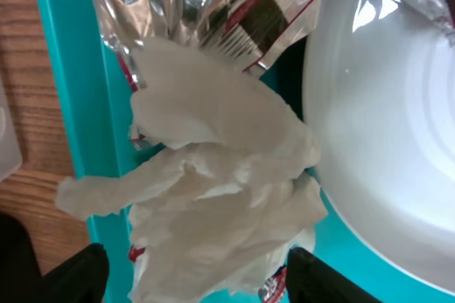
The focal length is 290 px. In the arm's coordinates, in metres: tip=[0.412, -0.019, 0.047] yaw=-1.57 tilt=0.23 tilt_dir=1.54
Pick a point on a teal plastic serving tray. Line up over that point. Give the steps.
Teal plastic serving tray: at (93, 86)
Where the gripper would land: (195, 258)
Error right in the image ≈ -0.057 m
Error up in the image ≈ 0.045 m
Image right, in the arm's axes = (cos(yaw), sin(yaw)) = (cos(-1.57), sin(-1.57)) = (0.001, -1.000)
Image up, in the arm's axes = (-sin(yaw), cos(yaw)) = (1.000, 0.001)
Move = error right × image right + error up × image up = -0.057 × (0.001, -1.000) + 0.045 × (1.000, 0.001) = (0.045, 0.057) m
New position = tip + move = (0.412, -0.019) + (0.045, 0.057) = (0.457, 0.038) m
Distance to move = √(0.045² + 0.057²) = 0.073 m
Lined up to begin with (within 0.02 m)? 0.073 ≥ 0.02, so no
